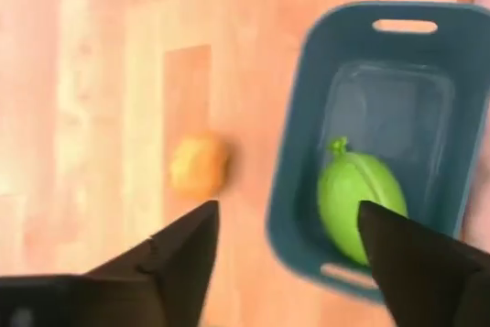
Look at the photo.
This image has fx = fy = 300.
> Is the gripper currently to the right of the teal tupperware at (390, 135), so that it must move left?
No
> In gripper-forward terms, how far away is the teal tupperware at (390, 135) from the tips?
0.096 meters
